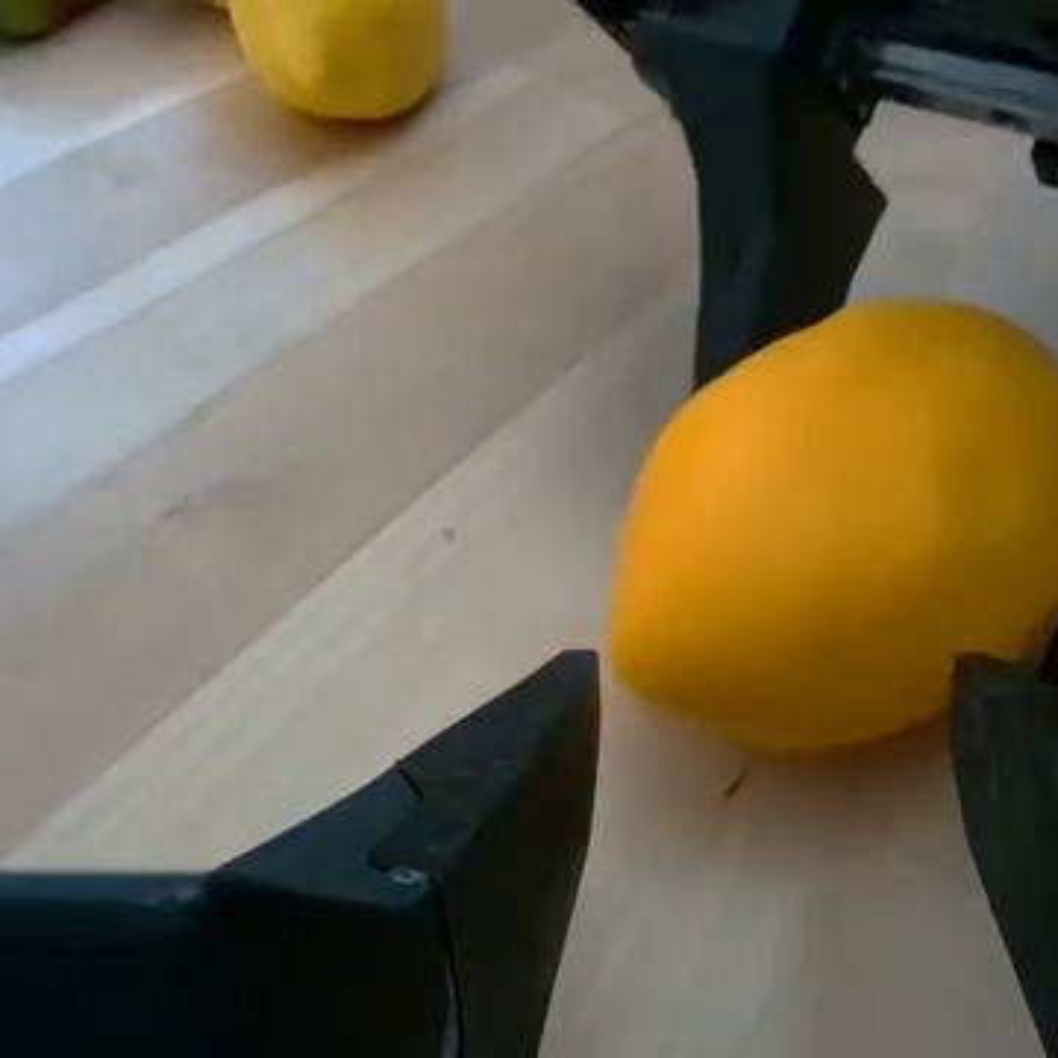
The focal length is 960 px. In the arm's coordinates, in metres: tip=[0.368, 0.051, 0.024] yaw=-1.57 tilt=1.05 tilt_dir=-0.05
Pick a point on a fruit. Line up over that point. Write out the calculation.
Fruit: at (862, 527)
Going straight down, the gripper lands at: (717, 827)
Offset right in the image ≈ 0.011 m
Offset up in the image ≈ 0.016 m
Image right, in the arm's axes = (cos(yaw), sin(yaw)) = (cos(-1.57), sin(-1.57)) = (0.001, -1.000)
Image up, in the arm's axes = (-sin(yaw), cos(yaw)) = (1.000, 0.001)
Move = offset right × image right + offset up × image up = 0.011 × (0.001, -1.000) + 0.016 × (1.000, 0.001) = (0.016, -0.011) m
Target = tip + move = (0.368, 0.051) + (0.016, -0.011) = (0.384, 0.040) m
Distance to move = √(0.016² + (-0.011)²) = 0.019 m
Lined up to begin with (within 0.02 m)? 0.019 < 0.02, so yes
